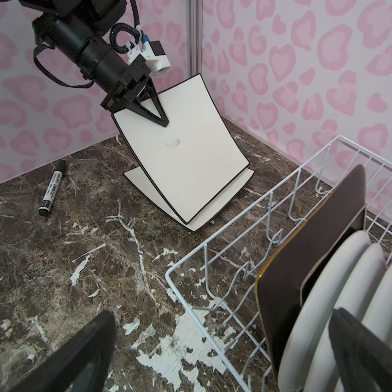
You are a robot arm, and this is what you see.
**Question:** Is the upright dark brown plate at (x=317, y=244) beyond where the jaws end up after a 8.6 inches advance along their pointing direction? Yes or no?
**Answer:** no

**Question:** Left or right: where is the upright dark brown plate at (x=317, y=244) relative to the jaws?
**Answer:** Going by the photo, right.

